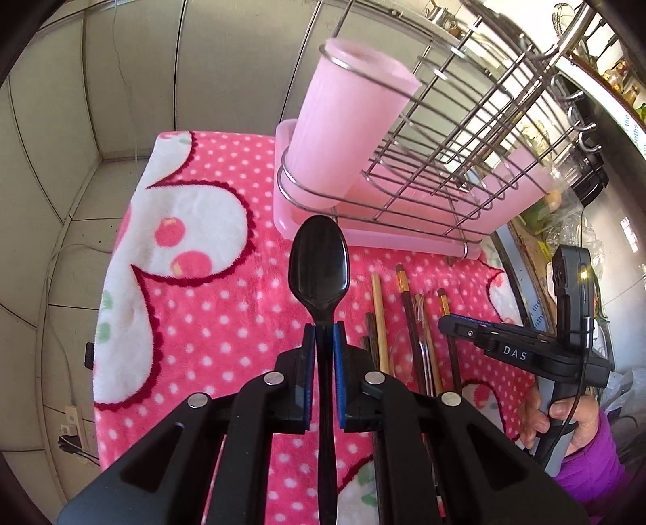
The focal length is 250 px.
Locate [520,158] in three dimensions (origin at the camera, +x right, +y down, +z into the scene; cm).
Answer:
(18.6, -10.1, 16.2)

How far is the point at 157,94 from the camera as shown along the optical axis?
536 mm

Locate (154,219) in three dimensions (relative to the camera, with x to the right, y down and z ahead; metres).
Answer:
(-0.154, -0.043, 0.187)

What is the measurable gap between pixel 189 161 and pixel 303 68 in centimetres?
64.2

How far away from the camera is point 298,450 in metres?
0.14

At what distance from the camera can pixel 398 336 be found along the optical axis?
0.710ft

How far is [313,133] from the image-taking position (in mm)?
139

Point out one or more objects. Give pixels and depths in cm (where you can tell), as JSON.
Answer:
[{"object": "wire rack", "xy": [464, 162]}, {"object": "pink cup", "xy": [347, 129], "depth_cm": 13.1}, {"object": "pink dotted towel", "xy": [226, 307], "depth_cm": 17.9}, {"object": "black spoon", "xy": [319, 259], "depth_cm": 13.5}]

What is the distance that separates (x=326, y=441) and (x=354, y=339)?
0.411 ft

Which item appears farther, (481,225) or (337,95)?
(481,225)

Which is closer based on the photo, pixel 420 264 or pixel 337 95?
pixel 337 95

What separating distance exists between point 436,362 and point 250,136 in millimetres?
328

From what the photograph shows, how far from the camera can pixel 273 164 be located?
264 mm

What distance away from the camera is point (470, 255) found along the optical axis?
273 mm

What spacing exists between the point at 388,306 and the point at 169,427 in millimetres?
208

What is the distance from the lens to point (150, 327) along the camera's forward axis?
14.9cm

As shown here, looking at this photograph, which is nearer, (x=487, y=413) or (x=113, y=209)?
(x=487, y=413)

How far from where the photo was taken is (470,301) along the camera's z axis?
27.4 cm
